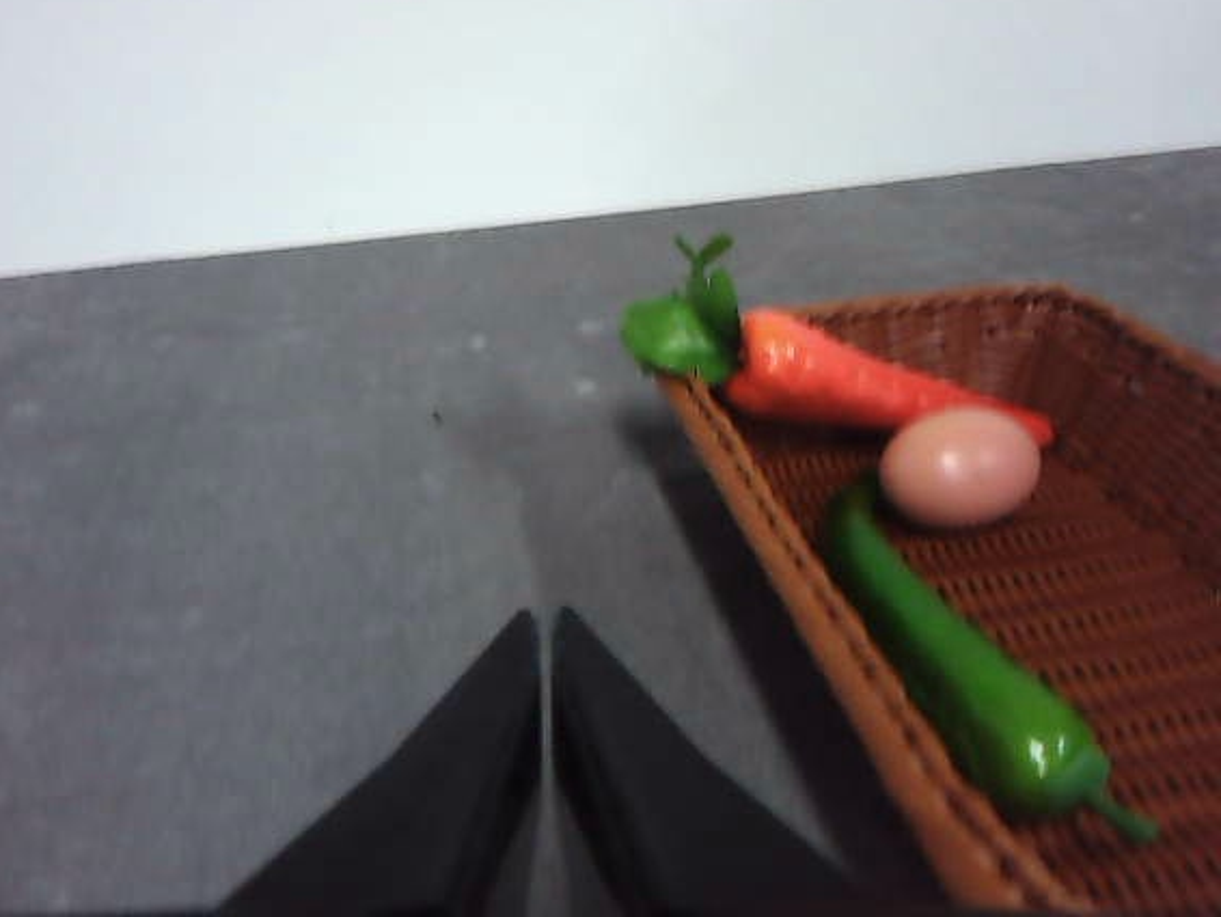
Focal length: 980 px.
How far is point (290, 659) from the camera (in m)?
0.347
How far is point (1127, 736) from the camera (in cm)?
28.3
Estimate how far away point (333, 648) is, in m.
0.351
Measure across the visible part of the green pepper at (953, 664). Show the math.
Real size ≈ 12.1 cm
Edges: (826, 516), (1075, 805)
Size in pixels = √((1075 - 826)² + (805 - 516)²) = 381 px
